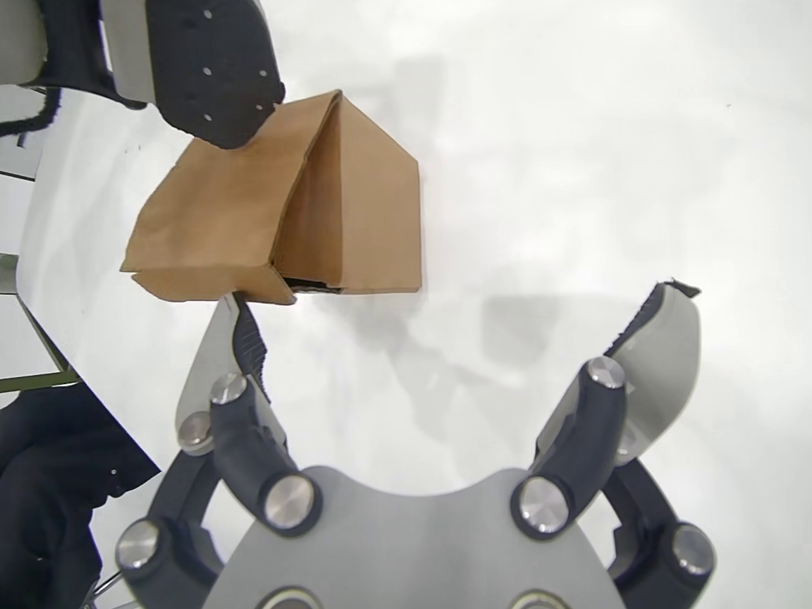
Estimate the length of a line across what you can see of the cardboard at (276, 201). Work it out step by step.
Actual size ~ 13.7 cm
Opposite edges: (139, 215), (419, 187)
Size in the image = sqrt((419 - 139)**2 + (215 - 187)**2) = 281 px
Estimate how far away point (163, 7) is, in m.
0.093
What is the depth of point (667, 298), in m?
0.092
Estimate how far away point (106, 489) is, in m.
0.636
